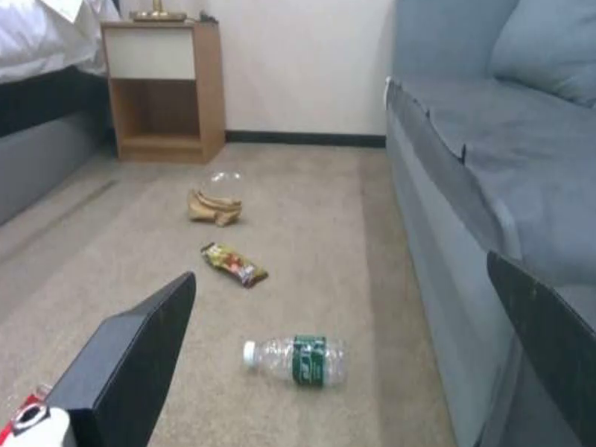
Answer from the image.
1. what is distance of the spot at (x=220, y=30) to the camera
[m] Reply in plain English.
Measured from the camera, the spot at (x=220, y=30) is 1.783 m away.
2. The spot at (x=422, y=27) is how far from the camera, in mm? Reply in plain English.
The estimated depth of the spot at (x=422, y=27) from the camera is 1507 mm.
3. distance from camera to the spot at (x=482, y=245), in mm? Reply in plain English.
Seen from the camera, the spot at (x=482, y=245) lies at a depth of 431 mm.
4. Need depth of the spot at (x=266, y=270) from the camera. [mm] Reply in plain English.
The spot at (x=266, y=270) sits 949 mm from the camera.
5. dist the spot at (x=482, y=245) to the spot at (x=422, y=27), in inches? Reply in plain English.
The straight-line distance between the spot at (x=482, y=245) and the spot at (x=422, y=27) is 50.5 in.
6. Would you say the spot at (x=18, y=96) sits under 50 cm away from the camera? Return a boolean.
False
